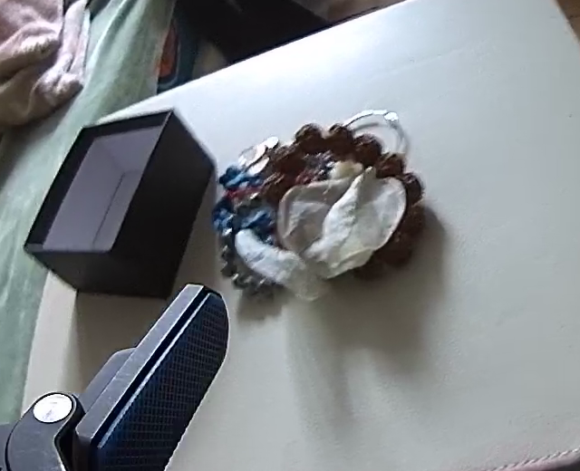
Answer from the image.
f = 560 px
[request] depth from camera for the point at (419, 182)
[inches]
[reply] 11.5
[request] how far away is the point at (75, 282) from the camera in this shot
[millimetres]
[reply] 383
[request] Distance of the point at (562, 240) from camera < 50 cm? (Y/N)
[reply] Y
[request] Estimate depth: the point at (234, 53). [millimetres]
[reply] 905
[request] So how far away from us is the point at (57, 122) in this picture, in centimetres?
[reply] 59.0
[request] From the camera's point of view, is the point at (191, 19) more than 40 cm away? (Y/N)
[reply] Y
